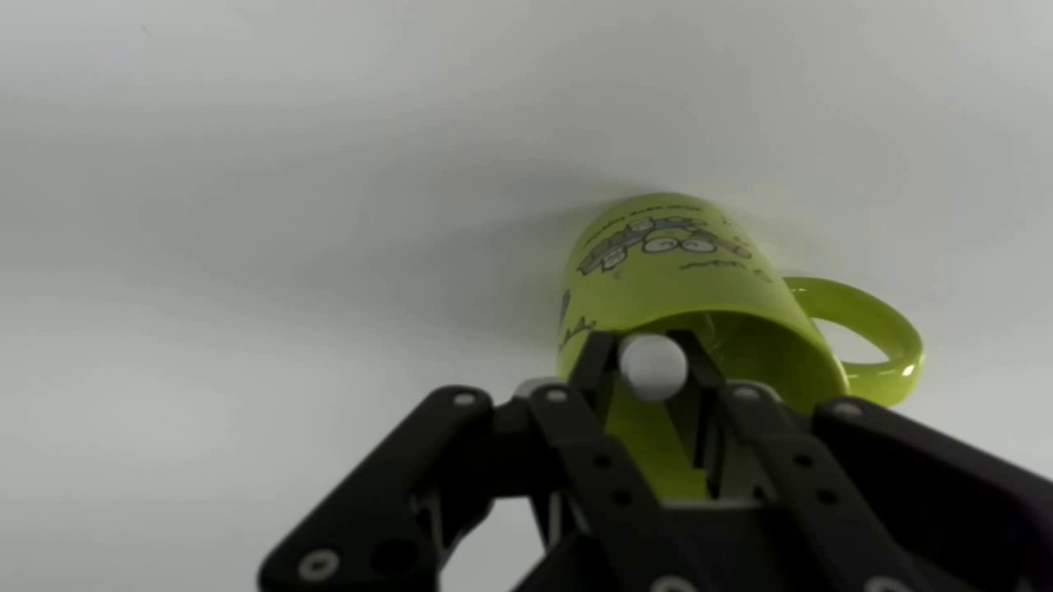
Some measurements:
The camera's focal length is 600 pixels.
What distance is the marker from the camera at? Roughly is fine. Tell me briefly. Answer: Depth: 15 cm.
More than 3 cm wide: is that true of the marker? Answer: No
